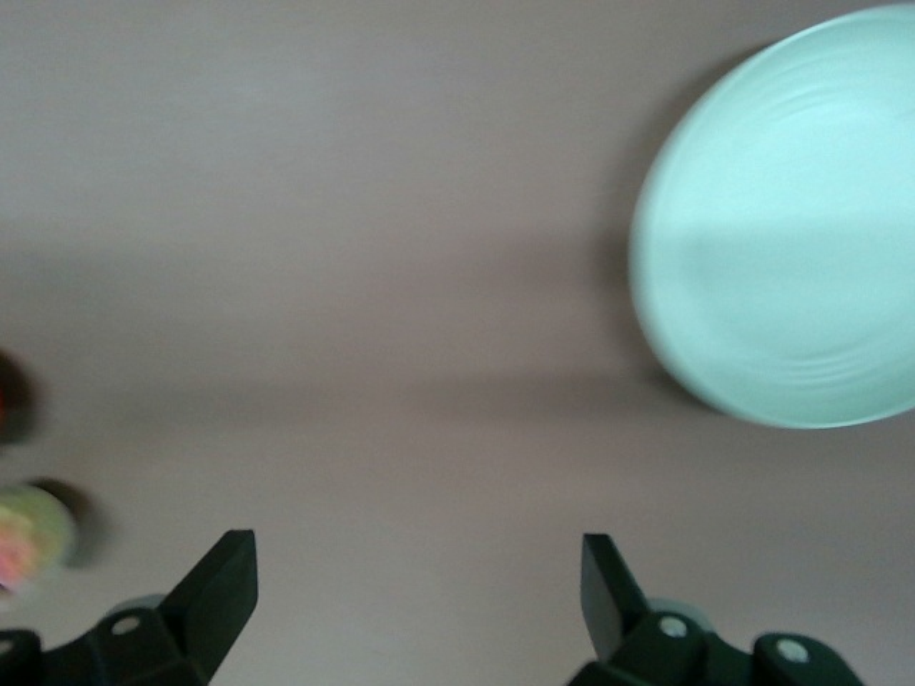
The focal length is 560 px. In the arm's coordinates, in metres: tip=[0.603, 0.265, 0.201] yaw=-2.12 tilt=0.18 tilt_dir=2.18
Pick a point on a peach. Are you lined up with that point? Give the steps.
Peach: at (30, 535)
Spot straight below the gripper: (463, 351)
Gap right in the image ≈ -0.288 m
Gap up in the image ≈ -0.118 m
Image right, in the arm's axes = (cos(yaw), sin(yaw)) = (cos(-2.12), sin(-2.12)) = (-0.522, -0.853)
Image up, in the arm's axes = (-sin(yaw), cos(yaw)) = (0.853, -0.522)
Move = gap right × image right + gap up × image up = -0.288 × (-0.522, -0.853) + (-0.118) × (0.853, -0.522) = (0.050, 0.307) m
Goal = tip + move = (0.603, 0.265) + (0.050, 0.307) = (0.653, 0.572) m
Distance to move = √(0.050² + 0.307²) = 0.311 m
Lined up (within 0.02 m)? 0.311 ≥ 0.02, so no
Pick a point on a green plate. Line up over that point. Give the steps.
Green plate: at (788, 229)
Spot straight below the gripper: (463, 351)
Gap right in the image ≈ 0.191 m
Gap up in the image ≈ 0.078 m
Image right, in the arm's axes = (cos(yaw), sin(yaw)) = (cos(-2.12), sin(-2.12)) = (-0.522, -0.853)
Image up, in the arm's axes = (-sin(yaw), cos(yaw)) = (0.853, -0.522)
Move = gap right × image right + gap up × image up = 0.191 × (-0.522, -0.853) + 0.078 × (0.853, -0.522) = (-0.033, -0.204) m
Goal = tip + move = (0.603, 0.265) + (-0.033, -0.204) = (0.570, 0.061) m
Distance to move = √((-0.033)² + (-0.204)²) = 0.207 m
Lined up to begin with (within 0.02 m)? 0.207 ≥ 0.02, so no
